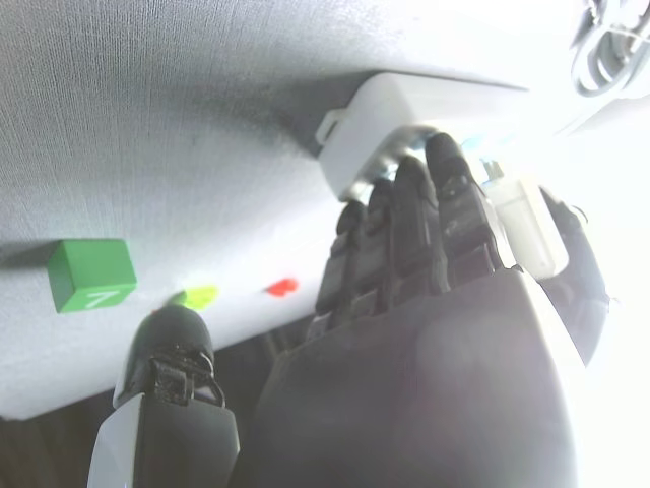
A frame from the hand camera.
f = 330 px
ok so point 181,57 and point 73,201, which one is further away from the camera in this shot
point 73,201
Determine whether point 244,46 is located at a distance greater than 5.9cm from the camera. (Y/N)
Y
Between point 107,184 and point 181,57, what's the distance? I need it in cm.
8.0cm
